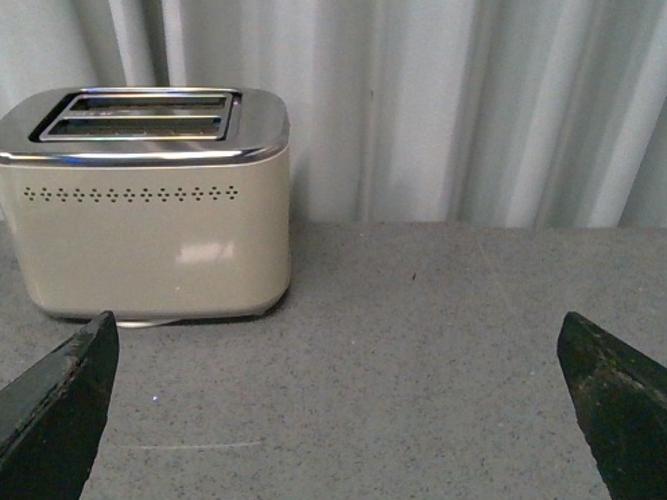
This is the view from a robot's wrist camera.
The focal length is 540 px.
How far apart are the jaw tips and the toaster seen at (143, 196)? 341 mm.
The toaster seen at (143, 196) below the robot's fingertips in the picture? No.
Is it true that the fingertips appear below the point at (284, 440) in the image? No.
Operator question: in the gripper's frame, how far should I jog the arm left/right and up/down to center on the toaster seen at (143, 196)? 118 mm left / 133 mm down.
